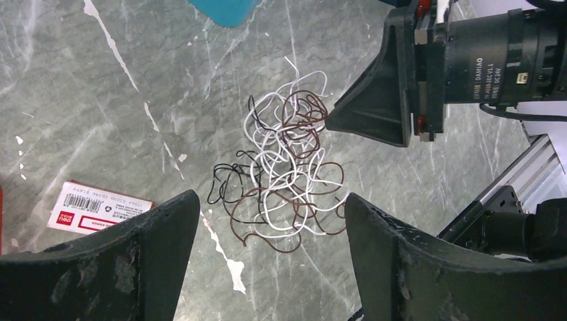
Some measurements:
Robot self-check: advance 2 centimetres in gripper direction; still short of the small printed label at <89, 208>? yes
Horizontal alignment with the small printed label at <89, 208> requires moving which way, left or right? left
